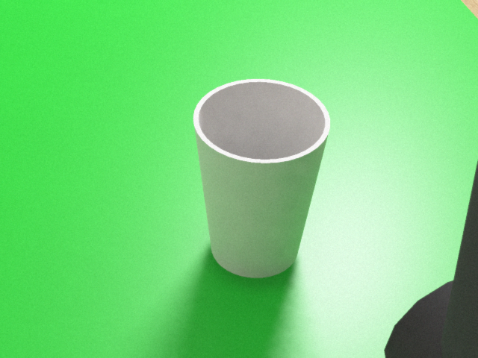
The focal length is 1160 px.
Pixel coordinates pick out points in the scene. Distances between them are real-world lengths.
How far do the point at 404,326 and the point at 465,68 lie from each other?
0.437 meters

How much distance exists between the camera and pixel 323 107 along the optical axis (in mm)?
706

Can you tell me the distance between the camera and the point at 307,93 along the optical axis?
0.716 m

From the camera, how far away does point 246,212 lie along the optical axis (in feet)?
2.288

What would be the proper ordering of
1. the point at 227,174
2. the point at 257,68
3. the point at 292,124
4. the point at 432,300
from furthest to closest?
the point at 257,68 > the point at 292,124 > the point at 227,174 > the point at 432,300

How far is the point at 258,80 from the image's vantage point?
0.724 metres

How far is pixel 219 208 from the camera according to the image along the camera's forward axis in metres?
0.708

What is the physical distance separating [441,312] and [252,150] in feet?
0.836

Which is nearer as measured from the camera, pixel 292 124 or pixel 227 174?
pixel 227 174

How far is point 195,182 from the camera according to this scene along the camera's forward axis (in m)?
0.811

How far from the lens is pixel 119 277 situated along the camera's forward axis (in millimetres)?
739

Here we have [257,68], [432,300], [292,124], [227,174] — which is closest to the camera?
[432,300]

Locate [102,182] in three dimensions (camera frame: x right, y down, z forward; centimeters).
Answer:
(-9.5, 0.2, 80.8)

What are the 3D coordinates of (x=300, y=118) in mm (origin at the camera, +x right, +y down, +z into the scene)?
(39, -38, 727)

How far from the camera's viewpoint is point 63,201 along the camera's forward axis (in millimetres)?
792

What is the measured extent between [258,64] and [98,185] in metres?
0.188

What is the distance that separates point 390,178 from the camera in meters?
0.821

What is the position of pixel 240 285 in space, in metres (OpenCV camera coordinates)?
(0.001, 0.068, 0.737)

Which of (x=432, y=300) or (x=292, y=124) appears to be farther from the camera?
(x=292, y=124)

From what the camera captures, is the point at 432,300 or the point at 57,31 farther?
the point at 57,31

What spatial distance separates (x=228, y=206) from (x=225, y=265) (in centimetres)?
5.9

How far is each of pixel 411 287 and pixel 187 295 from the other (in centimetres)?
14.2

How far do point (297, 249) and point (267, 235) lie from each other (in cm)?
4.3
